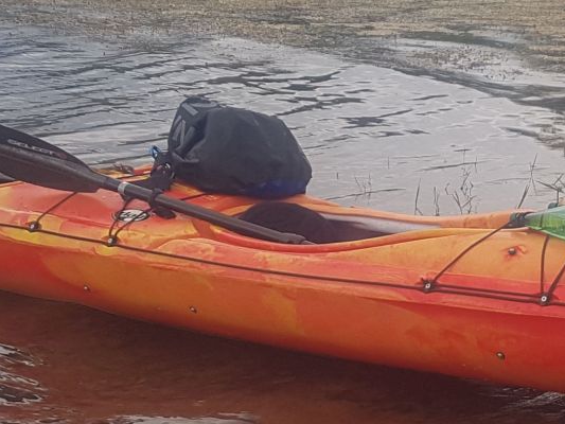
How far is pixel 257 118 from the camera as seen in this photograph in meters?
4.80

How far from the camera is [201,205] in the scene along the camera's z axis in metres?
4.73

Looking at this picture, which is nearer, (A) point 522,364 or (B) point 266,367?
(A) point 522,364

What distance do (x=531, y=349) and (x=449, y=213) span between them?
2.57 meters

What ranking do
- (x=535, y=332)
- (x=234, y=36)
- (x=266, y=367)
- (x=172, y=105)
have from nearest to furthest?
(x=535, y=332)
(x=266, y=367)
(x=172, y=105)
(x=234, y=36)

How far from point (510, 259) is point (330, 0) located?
1262cm

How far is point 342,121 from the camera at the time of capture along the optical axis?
8.37m

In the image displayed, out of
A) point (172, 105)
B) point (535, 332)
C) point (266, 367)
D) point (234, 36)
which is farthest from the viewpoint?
point (234, 36)

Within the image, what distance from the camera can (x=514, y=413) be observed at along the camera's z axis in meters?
3.62

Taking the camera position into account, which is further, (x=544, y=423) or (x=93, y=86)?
(x=93, y=86)

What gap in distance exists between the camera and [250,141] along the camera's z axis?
4751 mm

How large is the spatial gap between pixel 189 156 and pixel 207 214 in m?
0.55

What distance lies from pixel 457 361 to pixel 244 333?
76 centimetres

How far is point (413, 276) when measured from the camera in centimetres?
366

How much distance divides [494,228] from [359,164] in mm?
3184

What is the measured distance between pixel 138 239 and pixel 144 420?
0.79 meters

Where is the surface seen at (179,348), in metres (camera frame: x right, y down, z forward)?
(-0.31, 0.42, 4.36)

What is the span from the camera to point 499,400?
12.2 feet

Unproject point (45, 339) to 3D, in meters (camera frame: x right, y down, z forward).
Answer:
(-0.73, 0.40, 4.52)

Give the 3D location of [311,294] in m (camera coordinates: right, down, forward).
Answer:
(0.08, 0.23, 3.84)

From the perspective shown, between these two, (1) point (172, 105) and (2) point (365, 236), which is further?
(1) point (172, 105)

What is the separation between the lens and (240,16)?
14065mm

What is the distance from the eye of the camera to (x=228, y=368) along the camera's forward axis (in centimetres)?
413
